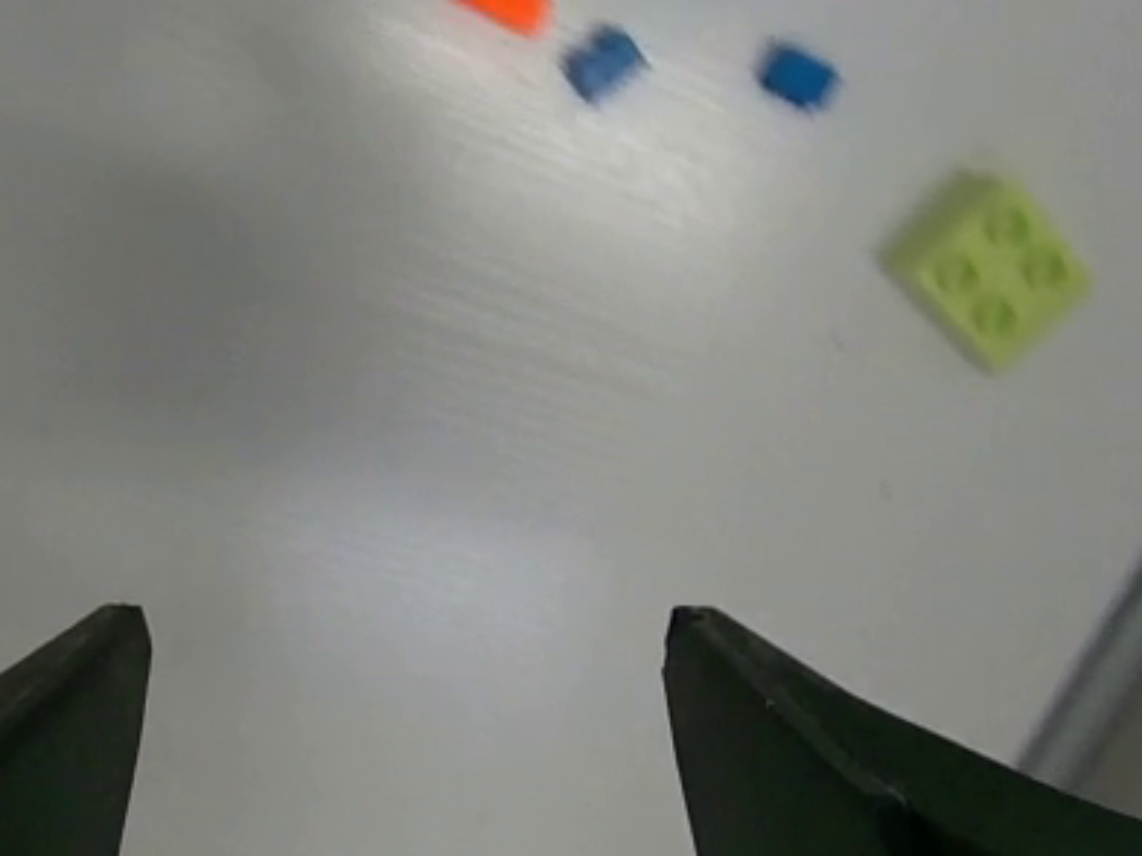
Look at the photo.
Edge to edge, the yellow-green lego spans 1.7 inches.
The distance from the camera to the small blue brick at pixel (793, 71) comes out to 10.8 inches.
